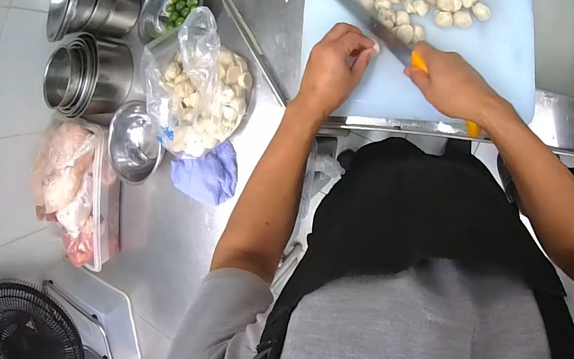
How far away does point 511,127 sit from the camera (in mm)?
288

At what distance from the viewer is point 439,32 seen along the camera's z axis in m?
0.43

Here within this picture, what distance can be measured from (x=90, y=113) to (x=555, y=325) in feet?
2.99

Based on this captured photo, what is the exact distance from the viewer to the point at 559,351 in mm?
118

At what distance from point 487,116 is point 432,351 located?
273mm

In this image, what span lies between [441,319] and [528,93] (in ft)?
1.45

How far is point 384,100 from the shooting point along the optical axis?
48.3 cm

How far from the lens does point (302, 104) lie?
43.3 cm

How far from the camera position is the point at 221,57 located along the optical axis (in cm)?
52.8

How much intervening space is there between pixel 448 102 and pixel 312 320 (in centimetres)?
28.8

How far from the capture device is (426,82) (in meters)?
0.37

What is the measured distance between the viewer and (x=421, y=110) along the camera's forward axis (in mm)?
468

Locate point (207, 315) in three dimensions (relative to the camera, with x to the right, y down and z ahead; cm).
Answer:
(-7.7, 12.1, 27.2)

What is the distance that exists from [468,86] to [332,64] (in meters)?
0.18

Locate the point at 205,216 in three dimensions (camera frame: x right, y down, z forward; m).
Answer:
(-0.175, 0.076, 0.673)

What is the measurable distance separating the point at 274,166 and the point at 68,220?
21.55 inches

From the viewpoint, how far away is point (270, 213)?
40.9cm

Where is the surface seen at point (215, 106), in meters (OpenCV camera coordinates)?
(-0.124, -0.123, 0.533)
